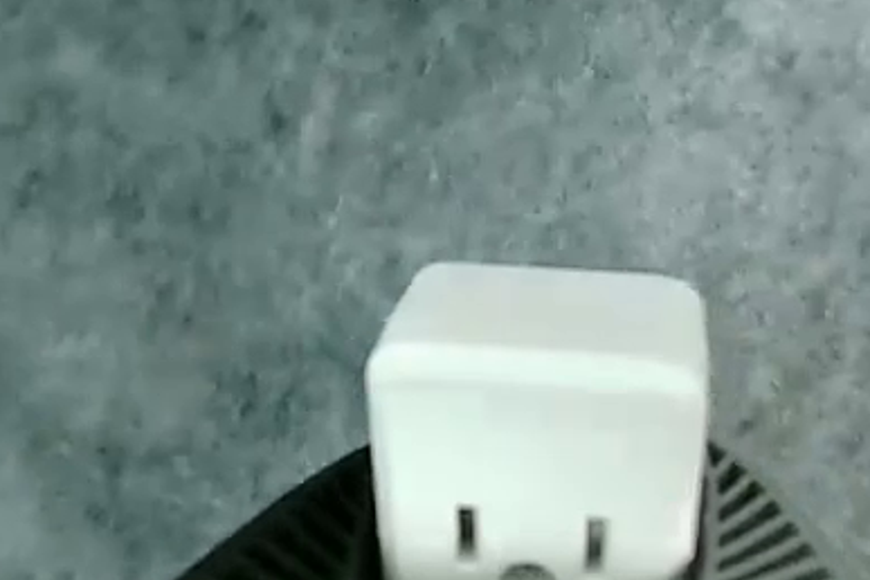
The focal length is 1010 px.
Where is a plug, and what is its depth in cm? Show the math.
Pixel: (536, 394)
Opposite edges: (379, 513), (695, 531)
Apparent size = √((695 - 379)² + (531 - 513)²) = 317 px
Physical size ≈ 3.2 cm
Distance from the camera = focal length · physical size / apparent size = 1010 · 3.2 / 317 = 10.2 cm
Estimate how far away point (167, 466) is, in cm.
15.5
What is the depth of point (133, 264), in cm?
14.2
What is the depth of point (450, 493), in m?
0.102
